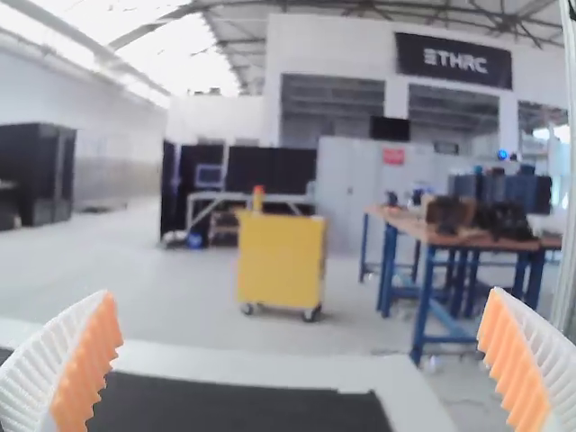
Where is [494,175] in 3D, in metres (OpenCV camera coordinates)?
(1.592, -0.405, 3.658)

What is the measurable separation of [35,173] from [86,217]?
1421 millimetres

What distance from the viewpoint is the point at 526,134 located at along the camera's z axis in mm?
7094

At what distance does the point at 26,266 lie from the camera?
4.86 meters

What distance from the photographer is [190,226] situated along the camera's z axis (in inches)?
284.98

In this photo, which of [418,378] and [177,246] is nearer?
[418,378]

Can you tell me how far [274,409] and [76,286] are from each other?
4.07 m

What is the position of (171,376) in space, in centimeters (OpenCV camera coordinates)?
(-27.0, 32.8, 101.3)

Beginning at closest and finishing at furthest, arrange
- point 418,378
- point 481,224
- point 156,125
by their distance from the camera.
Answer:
point 418,378 → point 481,224 → point 156,125

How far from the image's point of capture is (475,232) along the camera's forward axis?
3002mm

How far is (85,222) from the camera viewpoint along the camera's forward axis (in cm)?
777.9

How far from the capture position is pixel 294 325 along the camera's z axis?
3.99 m

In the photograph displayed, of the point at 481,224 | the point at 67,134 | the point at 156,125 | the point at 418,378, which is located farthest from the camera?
the point at 156,125

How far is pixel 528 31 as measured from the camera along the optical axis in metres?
6.75

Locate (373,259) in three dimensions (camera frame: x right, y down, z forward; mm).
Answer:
(1068, 445, 6656)

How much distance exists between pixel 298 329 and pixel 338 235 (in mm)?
3447

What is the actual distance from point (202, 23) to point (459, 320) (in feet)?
20.36

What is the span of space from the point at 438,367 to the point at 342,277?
291.6cm

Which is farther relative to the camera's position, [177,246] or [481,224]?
[177,246]

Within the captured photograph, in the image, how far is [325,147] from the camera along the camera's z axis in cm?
716.2

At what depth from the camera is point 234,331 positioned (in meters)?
3.73

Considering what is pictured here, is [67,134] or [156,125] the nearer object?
[67,134]

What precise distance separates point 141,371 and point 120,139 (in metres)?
7.81
